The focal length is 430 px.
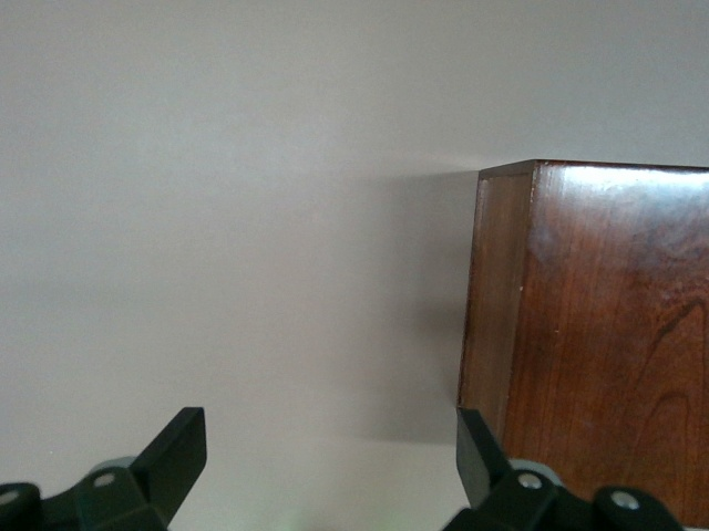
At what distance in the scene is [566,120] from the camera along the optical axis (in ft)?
1.821

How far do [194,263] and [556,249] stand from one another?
1.544ft

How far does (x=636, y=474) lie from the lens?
41.0 centimetres

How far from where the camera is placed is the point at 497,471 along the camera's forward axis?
11.5cm

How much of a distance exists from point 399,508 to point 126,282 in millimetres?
537

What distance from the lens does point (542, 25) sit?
0.537m

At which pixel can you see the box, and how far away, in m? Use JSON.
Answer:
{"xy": [586, 332], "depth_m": 0.389}

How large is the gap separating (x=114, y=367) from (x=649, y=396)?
68.7 cm

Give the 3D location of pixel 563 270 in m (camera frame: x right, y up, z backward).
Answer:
(0.182, 0.000, -0.380)

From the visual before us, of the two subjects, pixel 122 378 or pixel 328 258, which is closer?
pixel 328 258

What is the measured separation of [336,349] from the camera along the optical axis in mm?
623

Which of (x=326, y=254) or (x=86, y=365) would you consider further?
(x=86, y=365)

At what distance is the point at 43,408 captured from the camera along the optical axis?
0.661m

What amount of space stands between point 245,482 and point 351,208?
1.503 ft

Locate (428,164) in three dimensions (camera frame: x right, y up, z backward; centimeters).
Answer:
(9.4, 14.2, -57.2)

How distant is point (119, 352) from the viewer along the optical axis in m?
0.639

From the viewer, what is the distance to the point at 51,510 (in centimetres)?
10.2

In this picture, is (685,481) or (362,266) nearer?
(685,481)
